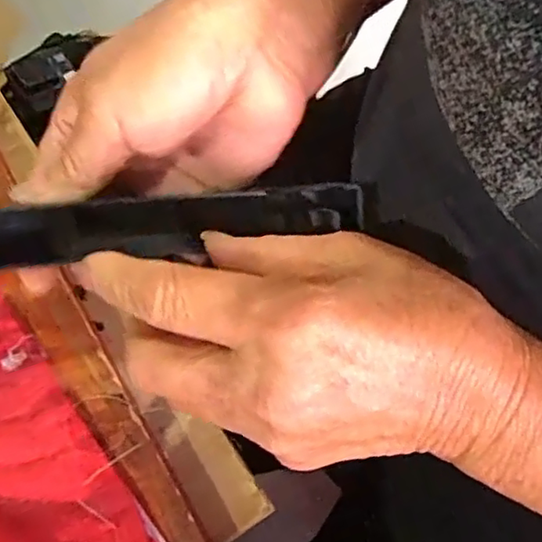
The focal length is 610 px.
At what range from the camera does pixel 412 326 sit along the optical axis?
0.19 m

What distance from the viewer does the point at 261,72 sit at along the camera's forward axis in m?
0.25

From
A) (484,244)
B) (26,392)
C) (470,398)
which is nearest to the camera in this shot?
(470,398)

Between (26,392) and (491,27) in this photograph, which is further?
(26,392)

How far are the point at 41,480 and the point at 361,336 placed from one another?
19.1 cm

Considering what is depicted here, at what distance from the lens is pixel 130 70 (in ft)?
0.78

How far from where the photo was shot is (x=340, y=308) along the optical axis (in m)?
0.18

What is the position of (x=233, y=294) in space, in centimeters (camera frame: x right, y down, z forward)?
(-1.1, 0.8, 18.8)

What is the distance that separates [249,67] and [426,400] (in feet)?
0.46

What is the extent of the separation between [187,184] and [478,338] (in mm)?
153

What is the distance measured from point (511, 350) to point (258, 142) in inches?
5.20

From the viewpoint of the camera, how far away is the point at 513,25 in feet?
0.64

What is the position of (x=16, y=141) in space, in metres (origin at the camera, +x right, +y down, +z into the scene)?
(-0.146, -0.072, 0.387)

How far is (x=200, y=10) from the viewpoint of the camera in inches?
9.20

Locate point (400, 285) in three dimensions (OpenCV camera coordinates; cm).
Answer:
(4.3, 0.5, 19.8)

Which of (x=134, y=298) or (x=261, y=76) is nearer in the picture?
(x=134, y=298)

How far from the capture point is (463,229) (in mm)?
244

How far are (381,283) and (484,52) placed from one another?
3.14 inches

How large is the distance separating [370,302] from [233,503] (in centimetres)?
16.0

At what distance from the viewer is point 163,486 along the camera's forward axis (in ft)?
0.95

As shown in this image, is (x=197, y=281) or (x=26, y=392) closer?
(x=197, y=281)

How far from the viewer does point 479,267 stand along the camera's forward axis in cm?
24.0

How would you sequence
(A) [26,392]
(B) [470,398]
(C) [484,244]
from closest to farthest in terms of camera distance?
(B) [470,398]
(C) [484,244]
(A) [26,392]
